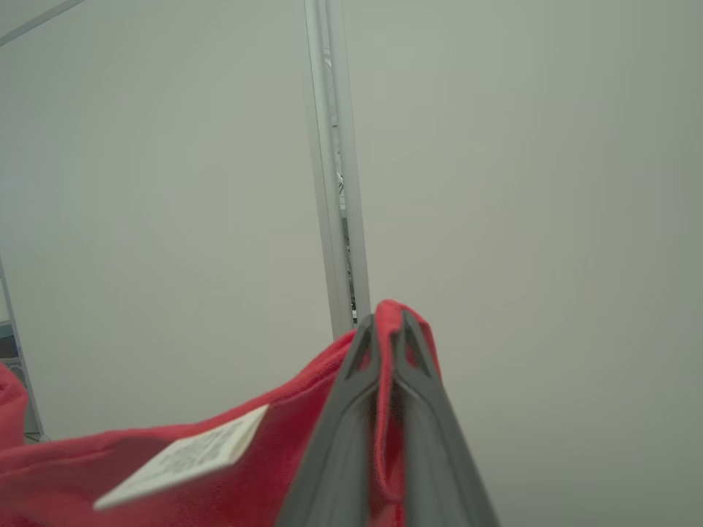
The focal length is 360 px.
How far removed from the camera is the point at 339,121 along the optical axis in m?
0.628

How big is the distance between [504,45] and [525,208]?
231mm

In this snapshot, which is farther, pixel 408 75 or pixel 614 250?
pixel 408 75

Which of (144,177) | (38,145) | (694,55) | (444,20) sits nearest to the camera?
(694,55)

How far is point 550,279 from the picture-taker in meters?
0.502

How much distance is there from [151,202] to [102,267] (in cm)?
23.4

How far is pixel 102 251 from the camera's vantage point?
35.61 inches

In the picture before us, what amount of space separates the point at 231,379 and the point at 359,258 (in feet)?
1.281

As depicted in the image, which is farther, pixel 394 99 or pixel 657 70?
pixel 394 99

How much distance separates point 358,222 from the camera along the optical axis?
63.5cm

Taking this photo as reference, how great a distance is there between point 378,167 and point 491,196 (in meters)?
0.190

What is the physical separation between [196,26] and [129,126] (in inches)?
10.13

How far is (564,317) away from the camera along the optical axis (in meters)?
0.495

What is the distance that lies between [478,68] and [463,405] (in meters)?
0.519

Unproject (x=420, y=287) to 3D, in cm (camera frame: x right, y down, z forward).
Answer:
(11.5, 4.0, 59.3)

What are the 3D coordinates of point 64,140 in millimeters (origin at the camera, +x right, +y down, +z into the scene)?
(-678, -291, 927)

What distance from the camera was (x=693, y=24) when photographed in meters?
0.406

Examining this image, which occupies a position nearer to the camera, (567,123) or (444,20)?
(567,123)

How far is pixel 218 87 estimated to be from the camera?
2.369 ft

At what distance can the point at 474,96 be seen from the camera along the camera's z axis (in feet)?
1.756

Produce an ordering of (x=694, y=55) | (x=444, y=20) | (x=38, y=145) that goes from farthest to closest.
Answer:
(x=38, y=145) > (x=444, y=20) > (x=694, y=55)

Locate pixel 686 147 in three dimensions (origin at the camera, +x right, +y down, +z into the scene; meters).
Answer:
(0.421, -0.148, 0.420)

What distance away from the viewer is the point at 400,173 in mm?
595
